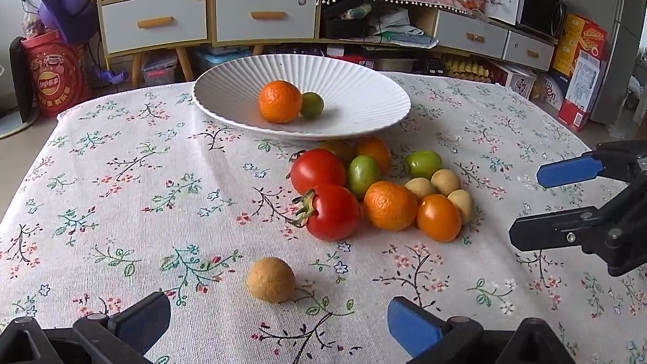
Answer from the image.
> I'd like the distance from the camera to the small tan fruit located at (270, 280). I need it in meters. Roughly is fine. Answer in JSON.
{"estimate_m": 0.17}
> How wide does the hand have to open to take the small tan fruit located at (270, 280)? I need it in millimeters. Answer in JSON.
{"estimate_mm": 25}
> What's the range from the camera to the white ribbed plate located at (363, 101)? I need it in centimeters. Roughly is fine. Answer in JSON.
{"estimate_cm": 32}
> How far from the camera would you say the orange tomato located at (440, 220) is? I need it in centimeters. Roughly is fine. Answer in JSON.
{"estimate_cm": 20}
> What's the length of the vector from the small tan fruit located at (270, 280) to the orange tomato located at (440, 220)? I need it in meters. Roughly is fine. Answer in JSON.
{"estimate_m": 0.12}
